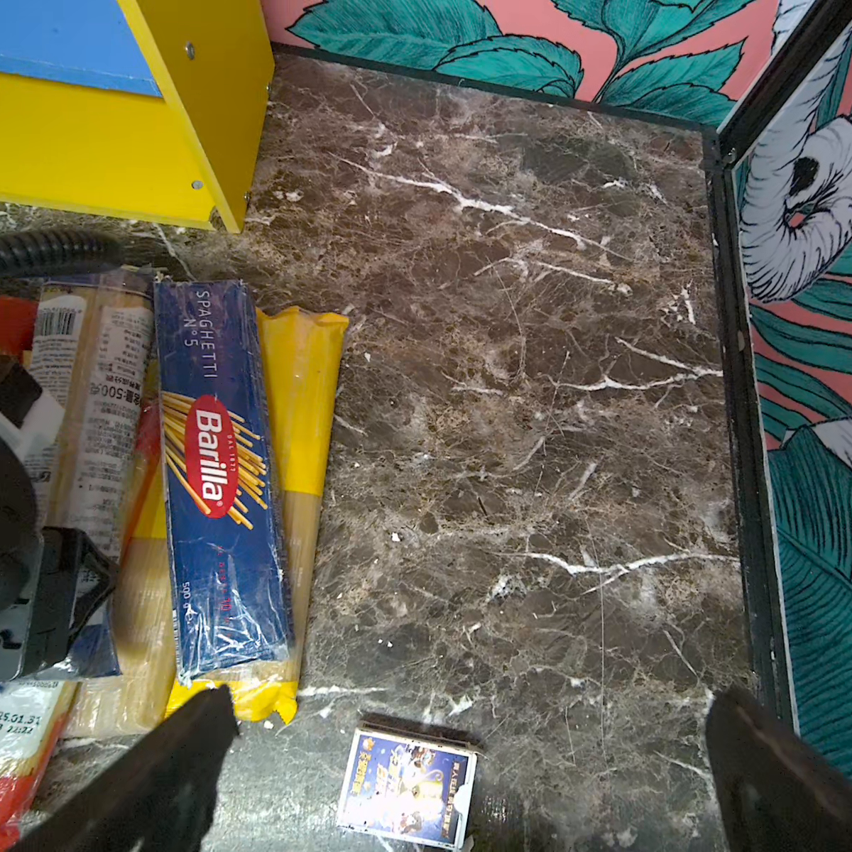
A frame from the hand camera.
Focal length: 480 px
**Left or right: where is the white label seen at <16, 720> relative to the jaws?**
left

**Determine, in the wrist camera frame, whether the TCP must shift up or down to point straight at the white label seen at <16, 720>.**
down

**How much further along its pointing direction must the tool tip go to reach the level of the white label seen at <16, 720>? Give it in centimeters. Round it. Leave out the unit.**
13

